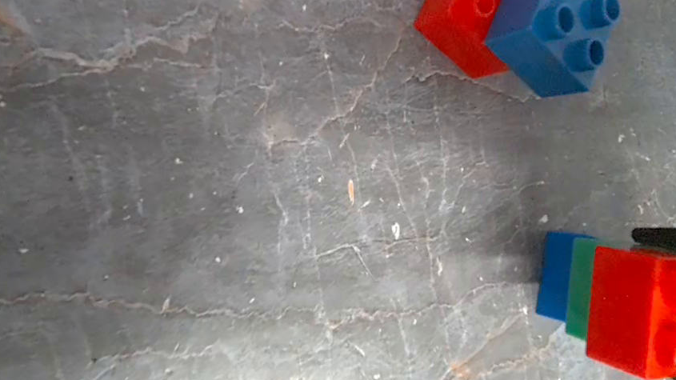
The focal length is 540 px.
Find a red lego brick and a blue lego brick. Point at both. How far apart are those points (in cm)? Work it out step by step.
Red lego brick: pixel (658, 296), depth ≈ 14.9 cm
Blue lego brick: pixel (557, 16), depth ≈ 15.7 cm
Offset in the image plane ≈ 7.9 cm
Depth offset = 15.7 - 14.9 = 0.8 cm
Distance = √(offset in the image plane² + depth offset²) = √(7.9² + 0.8²) = 7.9 cm
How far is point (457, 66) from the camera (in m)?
0.195
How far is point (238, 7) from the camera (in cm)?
15.7
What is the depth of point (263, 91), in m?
0.161
